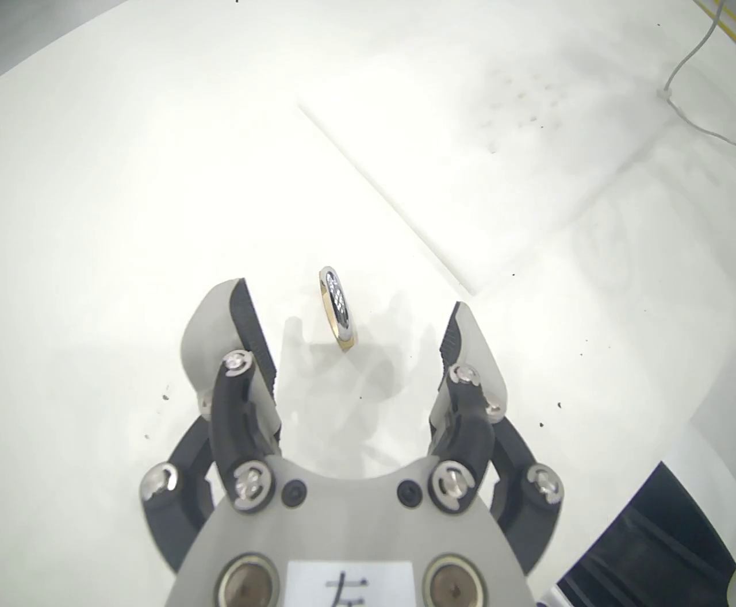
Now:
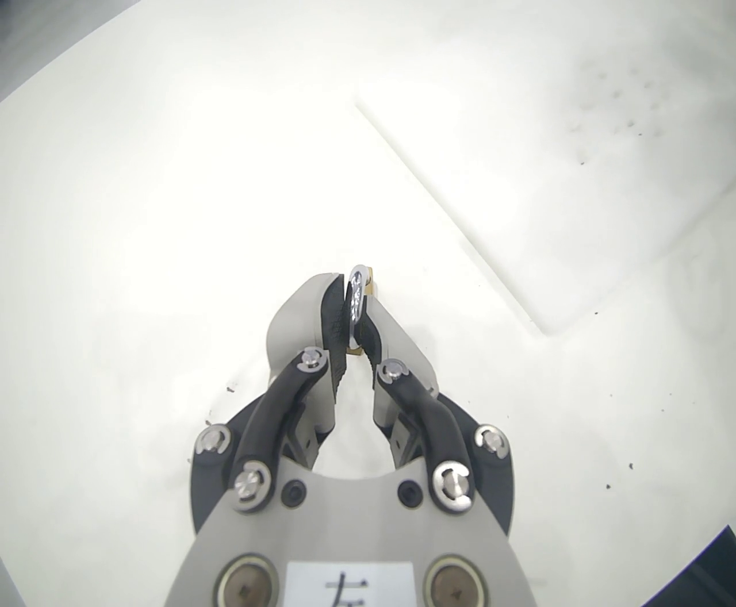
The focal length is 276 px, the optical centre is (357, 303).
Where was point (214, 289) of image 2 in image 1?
[171, 271]
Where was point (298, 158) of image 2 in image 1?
[248, 152]
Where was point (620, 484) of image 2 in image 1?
[551, 422]
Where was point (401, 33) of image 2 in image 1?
[337, 48]
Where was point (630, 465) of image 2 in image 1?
[558, 404]
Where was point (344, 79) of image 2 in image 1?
[288, 85]
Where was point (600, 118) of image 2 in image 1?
[507, 115]
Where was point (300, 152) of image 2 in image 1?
[250, 146]
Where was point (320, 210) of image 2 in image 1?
[270, 196]
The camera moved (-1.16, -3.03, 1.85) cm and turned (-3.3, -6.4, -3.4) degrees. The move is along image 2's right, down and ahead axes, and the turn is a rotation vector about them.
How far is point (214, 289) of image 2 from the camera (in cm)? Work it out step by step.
Match in image 1: (171, 271)
Lens distortion: small
With the camera's turn undone = (171, 271) rotated by (3.3, 6.4, 3.4) degrees = (214, 248)
Shift in y = 248 - 289 = -41 px
Pixels from centre = 248 - 303 = -55 px
Depth = (focal length * move down - pixels from centre * move ahead) / shift = (276 * (-3.03) - (-55) * 1.85) / (-41) = (-836.28 - (-101.75)) / (-41) = -734.53 / (-41) = 17.9 cm
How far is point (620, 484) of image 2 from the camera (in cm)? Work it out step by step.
Match in image 1: (551, 422)
Lens distortion: too large to triangulate
Depth by eye: about 15.1 cm
